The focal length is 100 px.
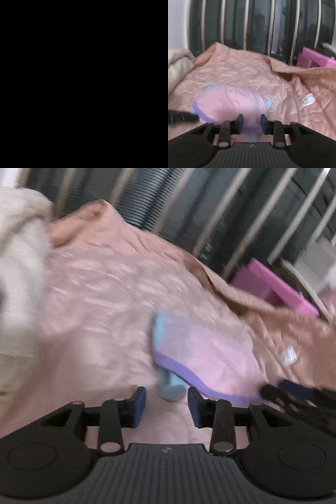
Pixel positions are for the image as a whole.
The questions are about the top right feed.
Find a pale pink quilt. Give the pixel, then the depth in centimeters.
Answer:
[239, 70], 39.0 centimeters

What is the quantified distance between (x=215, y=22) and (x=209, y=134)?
60.5 cm

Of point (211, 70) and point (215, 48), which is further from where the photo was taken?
point (215, 48)

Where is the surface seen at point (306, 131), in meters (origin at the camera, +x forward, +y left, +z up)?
(0.068, -0.048, -0.040)

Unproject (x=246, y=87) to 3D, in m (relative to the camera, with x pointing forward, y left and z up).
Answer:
(0.283, 0.015, -0.009)

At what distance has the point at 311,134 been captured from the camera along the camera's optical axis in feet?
0.19

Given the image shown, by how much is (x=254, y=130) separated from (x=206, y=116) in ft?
0.30

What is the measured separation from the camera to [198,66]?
1.380 feet

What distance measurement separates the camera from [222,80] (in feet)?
1.01

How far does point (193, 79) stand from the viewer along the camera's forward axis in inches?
12.27

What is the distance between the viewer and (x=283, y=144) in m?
0.05

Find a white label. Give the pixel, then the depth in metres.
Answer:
(307, 99), 0.184 metres

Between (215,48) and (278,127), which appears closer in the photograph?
(278,127)

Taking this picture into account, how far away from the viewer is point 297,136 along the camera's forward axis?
0.193 ft

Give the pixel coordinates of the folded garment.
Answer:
[231, 102]

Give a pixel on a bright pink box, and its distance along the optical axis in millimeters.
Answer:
(321, 60), 276 millimeters

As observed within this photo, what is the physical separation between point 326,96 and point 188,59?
53.8 cm

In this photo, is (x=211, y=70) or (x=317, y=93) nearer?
(x=317, y=93)

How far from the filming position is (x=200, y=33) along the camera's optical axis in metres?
0.54

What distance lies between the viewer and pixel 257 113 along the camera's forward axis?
0.17m

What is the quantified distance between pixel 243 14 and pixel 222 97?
491 mm
